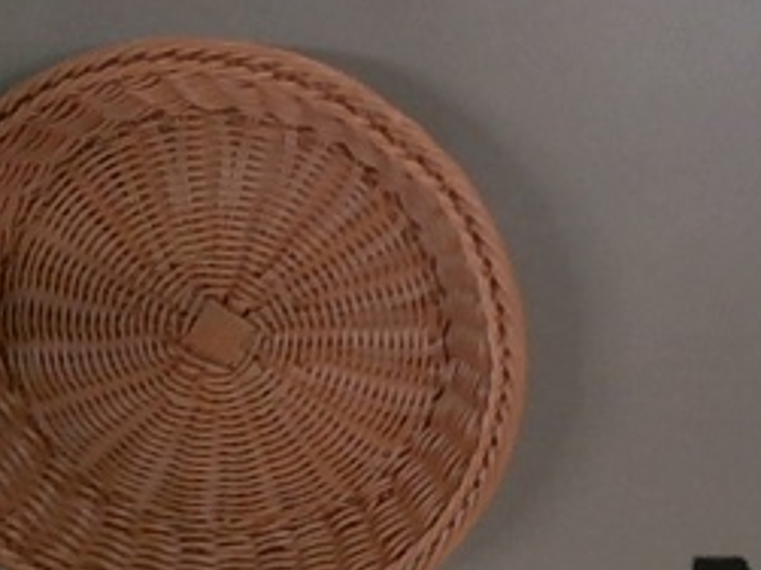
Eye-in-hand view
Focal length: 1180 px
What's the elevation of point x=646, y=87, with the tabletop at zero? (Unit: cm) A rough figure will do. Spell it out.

zero centimetres

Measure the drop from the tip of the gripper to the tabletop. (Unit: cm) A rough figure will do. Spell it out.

forty-one centimetres

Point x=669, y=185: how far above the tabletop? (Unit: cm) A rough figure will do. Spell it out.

zero centimetres

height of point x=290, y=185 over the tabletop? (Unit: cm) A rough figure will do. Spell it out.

two centimetres

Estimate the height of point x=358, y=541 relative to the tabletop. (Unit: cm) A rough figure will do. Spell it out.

three centimetres

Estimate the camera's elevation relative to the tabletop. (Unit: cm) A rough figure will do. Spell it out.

fifty-six centimetres

